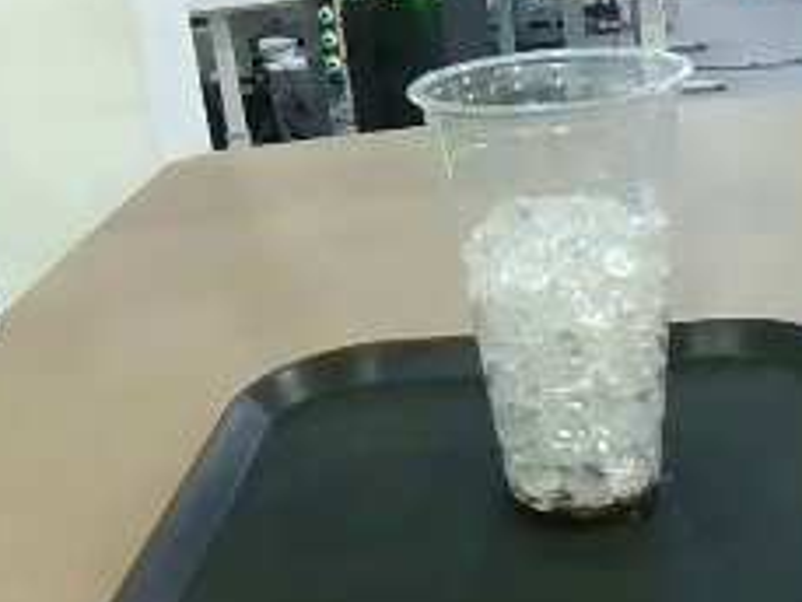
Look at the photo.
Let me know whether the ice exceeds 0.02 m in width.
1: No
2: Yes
2
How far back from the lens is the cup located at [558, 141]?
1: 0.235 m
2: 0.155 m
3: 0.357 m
3
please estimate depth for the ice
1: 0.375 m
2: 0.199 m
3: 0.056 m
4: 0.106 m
1
